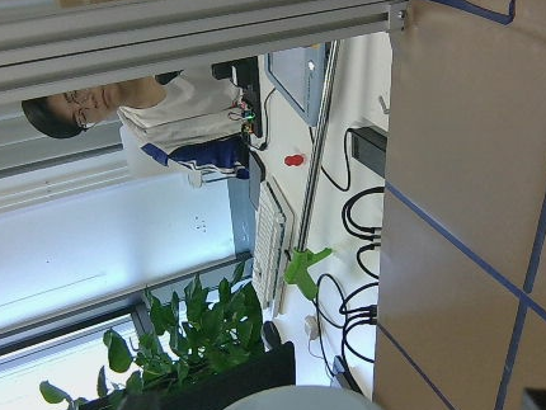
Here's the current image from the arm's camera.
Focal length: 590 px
Query: Between the spot at pixel [353, 245] and the spot at pixel [153, 119], what's the distance?
A) 44.6cm B) 26.8cm C) 74.2cm D) 123.5cm
Result: C
Query: The spot at pixel [178, 13] to the spot at pixel [150, 146], how far?
A) 76.0cm B) 116.4cm C) 32.4cm D) 49.6cm
Result: B
Query: What's the depth to the spot at pixel [464, 78]?
A) 198.6cm B) 104.5cm C) 377.3cm D) 55.0cm
Result: D
Query: ok so the spot at pixel [153, 119] and the spot at pixel [175, 29], which one is further away from the camera in this shot
A) the spot at pixel [175, 29] B) the spot at pixel [153, 119]
Result: B
Query: what is distance of the spot at pixel [293, 146] to the camera
A) 53.7cm B) 116.4cm
Result: B
